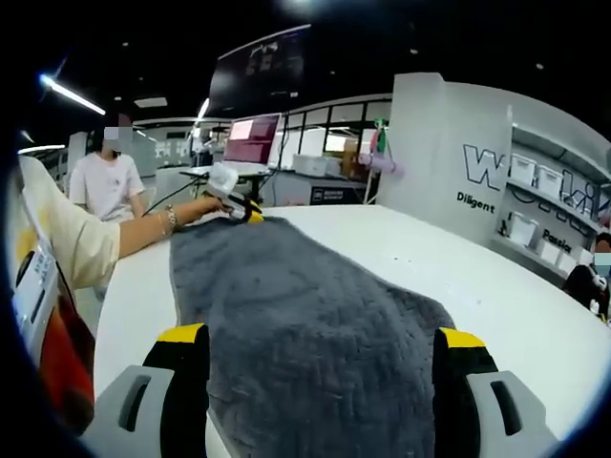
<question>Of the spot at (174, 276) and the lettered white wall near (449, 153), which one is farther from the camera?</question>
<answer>the lettered white wall near (449, 153)</answer>
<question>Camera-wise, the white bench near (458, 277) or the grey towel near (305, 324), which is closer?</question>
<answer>the grey towel</answer>
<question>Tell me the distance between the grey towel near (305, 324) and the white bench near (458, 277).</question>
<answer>40.5 cm</answer>
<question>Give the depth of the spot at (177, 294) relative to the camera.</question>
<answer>23.1 cm</answer>
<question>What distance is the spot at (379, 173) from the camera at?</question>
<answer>271.6 cm</answer>
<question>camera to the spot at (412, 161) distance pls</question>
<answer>237.4 cm</answer>
